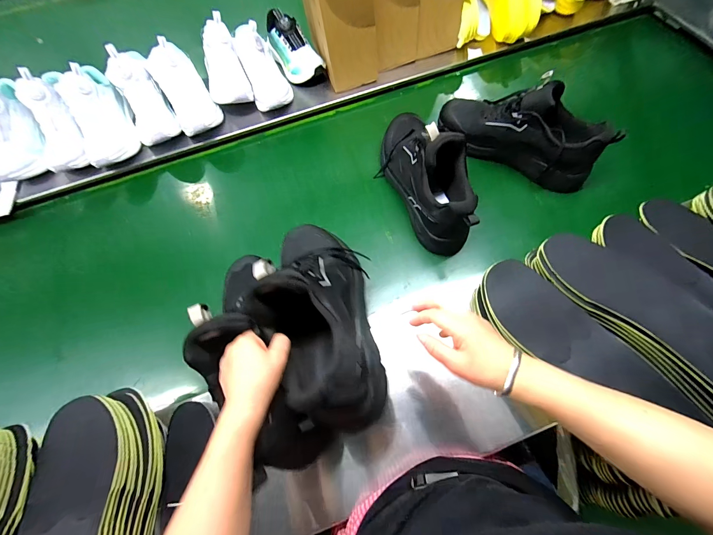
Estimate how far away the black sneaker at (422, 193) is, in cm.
58.1
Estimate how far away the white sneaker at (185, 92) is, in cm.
69.4
